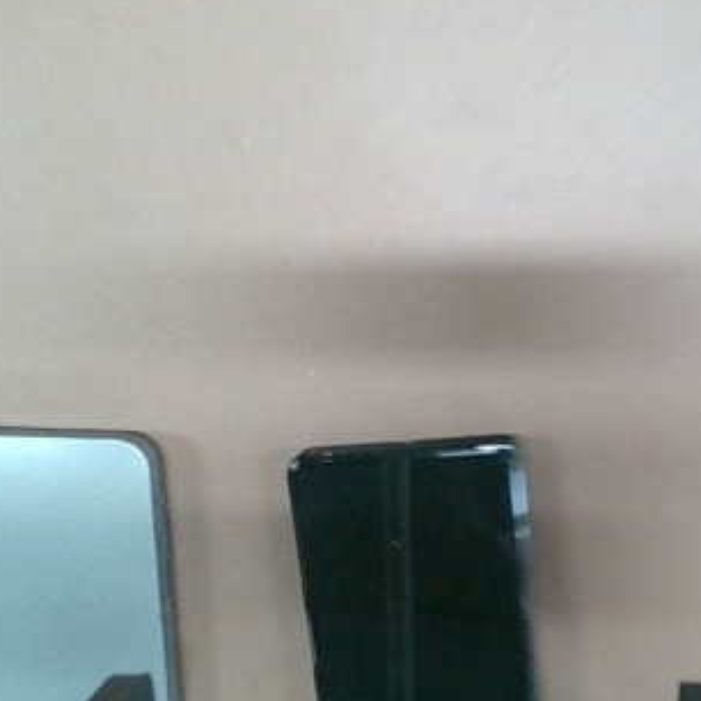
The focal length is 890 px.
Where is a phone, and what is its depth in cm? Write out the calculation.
Location: (424, 663)
Endpoints: (315, 679), (532, 665)
Size in pixels = √((532 - 315)² + (679 - 665)²) = 217 px
True size ≈ 7.1 cm
Depth = focal length × true size / size in pixels = 890 × 7.1 / 217 = 29.1 cm
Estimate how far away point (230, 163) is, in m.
0.268
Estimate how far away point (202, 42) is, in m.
0.262
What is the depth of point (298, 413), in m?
0.282
